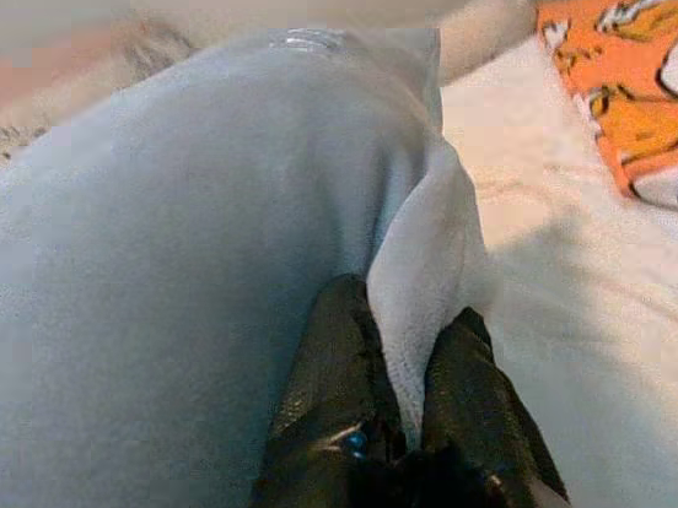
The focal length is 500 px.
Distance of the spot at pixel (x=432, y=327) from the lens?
74 mm

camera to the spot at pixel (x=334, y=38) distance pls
176 mm

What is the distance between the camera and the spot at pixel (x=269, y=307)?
89 mm

